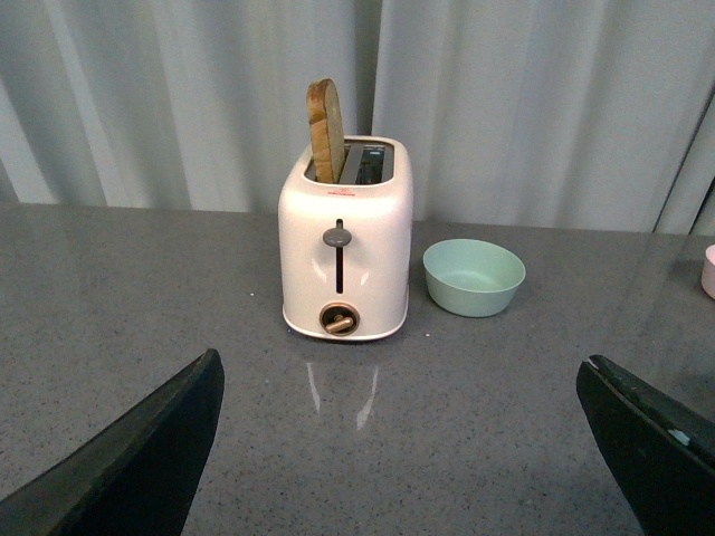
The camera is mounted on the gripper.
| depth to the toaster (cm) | 38.4 |
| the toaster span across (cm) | 12.2 |
